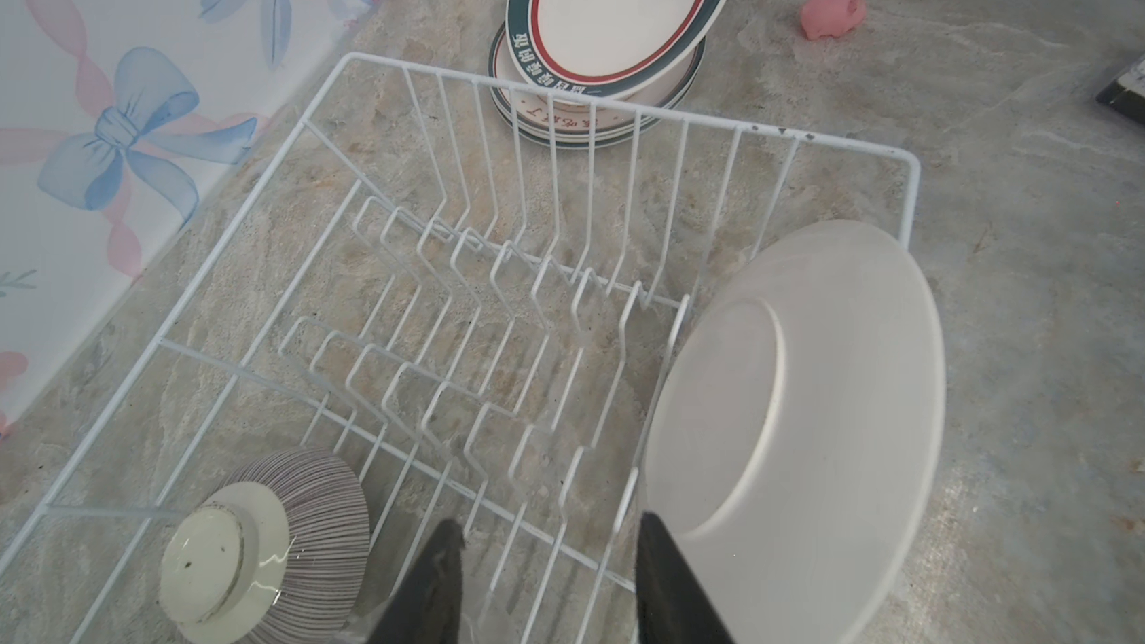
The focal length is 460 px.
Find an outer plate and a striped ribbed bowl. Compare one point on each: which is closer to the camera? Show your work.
Outer plate: at (602, 3), depth ≈ 34.9 cm
Striped ribbed bowl: at (263, 563), depth ≈ 22.6 cm
Depths: 22.6 < 34.9
Answer: striped ribbed bowl
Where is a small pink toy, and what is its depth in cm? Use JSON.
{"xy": [833, 11], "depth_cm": 35.4}
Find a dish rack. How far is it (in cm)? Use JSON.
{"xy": [449, 291], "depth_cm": 35.1}
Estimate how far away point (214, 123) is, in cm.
45.6
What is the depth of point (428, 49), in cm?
46.7
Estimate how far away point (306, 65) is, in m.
0.509
